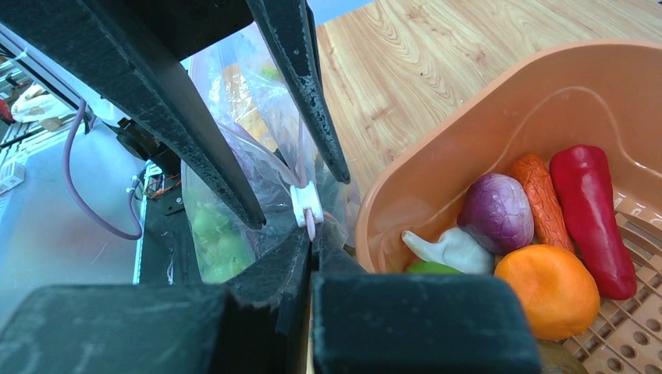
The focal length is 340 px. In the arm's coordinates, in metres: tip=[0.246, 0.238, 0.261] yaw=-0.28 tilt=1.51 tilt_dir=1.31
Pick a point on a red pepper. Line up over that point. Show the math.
Red pepper: pixel (578, 165)
Going straight down, the gripper lands at: (314, 225)
Gap right in the image ≈ 0.201 m
Gap up in the image ≈ 0.123 m
Image right, in the arm's axes = (cos(yaw), sin(yaw)) = (cos(-0.28), sin(-0.28)) = (0.961, -0.276)
Image up, in the arm's axes = (-sin(yaw), cos(yaw)) = (0.276, 0.961)
Move = gap right · image right + gap up · image up = 0.201 · (0.961, -0.276) + 0.123 · (0.276, 0.961) = (0.227, 0.063) m
Target = tip + move = (0.246, 0.238) + (0.227, 0.063) = (0.473, 0.301) m
Distance to move = √(0.227² + 0.063²) = 0.236 m
Lined up to begin with (within 0.02 m)? 0.236 ≥ 0.02, so no
